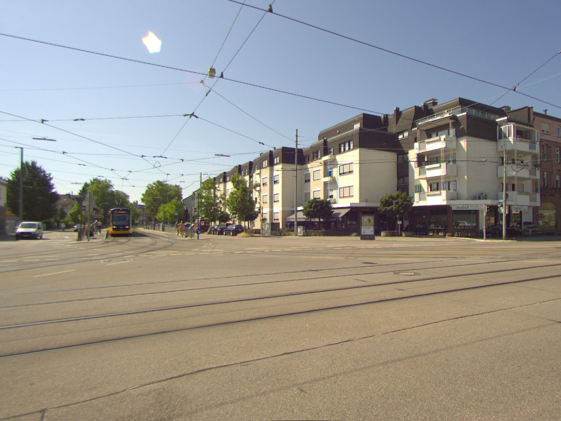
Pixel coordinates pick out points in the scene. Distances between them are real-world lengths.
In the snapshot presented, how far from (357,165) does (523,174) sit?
60.6 feet

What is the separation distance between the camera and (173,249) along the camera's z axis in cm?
1921

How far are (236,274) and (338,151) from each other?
3659 centimetres

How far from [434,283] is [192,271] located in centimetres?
673

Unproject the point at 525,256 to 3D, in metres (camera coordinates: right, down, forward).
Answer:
(10.18, 1.84, 13.64)

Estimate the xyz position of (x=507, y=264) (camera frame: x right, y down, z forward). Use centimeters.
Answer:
(784, 178, 1136)

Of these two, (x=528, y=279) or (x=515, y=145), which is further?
(x=515, y=145)

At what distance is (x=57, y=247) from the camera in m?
21.1

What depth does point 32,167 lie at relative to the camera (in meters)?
81.5

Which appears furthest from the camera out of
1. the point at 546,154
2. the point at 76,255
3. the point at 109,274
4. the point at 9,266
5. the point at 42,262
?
the point at 546,154

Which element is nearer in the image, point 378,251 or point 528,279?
point 528,279

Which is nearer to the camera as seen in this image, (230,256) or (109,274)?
(109,274)

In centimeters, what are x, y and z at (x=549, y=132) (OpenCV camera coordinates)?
(3430, -957, 4167)

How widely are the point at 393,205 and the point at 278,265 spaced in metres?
26.8

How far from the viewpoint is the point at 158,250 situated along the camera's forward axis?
18.5 m

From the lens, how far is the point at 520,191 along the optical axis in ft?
117

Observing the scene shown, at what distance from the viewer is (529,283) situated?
7.82 m

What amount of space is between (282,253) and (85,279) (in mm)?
7970

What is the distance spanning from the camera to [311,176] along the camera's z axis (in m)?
49.4

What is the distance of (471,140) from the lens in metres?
34.8

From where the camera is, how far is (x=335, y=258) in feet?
44.2

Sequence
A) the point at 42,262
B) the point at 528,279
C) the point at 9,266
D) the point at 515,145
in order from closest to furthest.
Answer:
the point at 528,279, the point at 9,266, the point at 42,262, the point at 515,145

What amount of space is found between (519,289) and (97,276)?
10.4 metres
